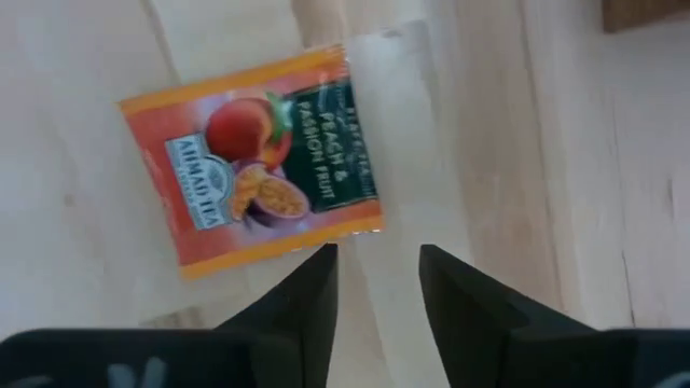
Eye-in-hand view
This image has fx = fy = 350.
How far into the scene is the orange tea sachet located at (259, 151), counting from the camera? I'd estimate 4.8 inches.
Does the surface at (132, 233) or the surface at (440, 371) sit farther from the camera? The more distant is the surface at (440, 371).
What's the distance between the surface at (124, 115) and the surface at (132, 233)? Best guess: 1.6 inches.
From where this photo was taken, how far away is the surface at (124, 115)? 4.6 inches, roughly.
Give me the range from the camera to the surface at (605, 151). Depth: 5.4 inches.
